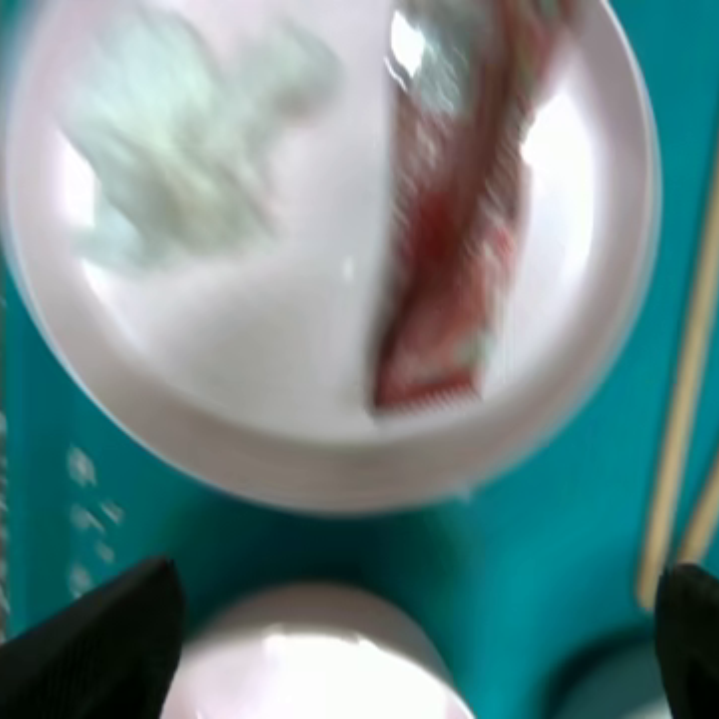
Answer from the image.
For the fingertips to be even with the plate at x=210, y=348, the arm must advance 11.7 cm.
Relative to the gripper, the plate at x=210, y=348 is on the left.
